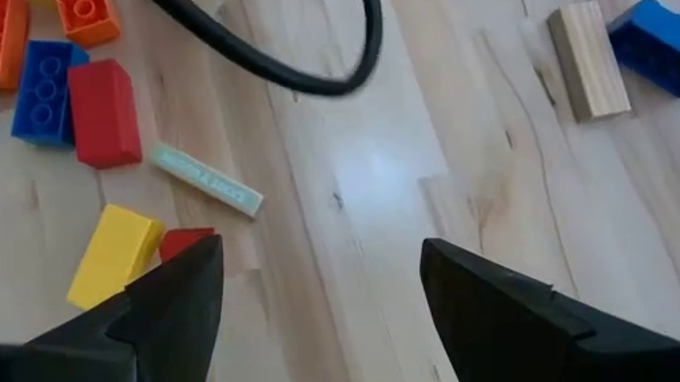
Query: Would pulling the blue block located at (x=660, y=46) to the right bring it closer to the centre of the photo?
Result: no
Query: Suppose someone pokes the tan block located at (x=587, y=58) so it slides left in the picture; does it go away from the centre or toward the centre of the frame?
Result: toward the centre
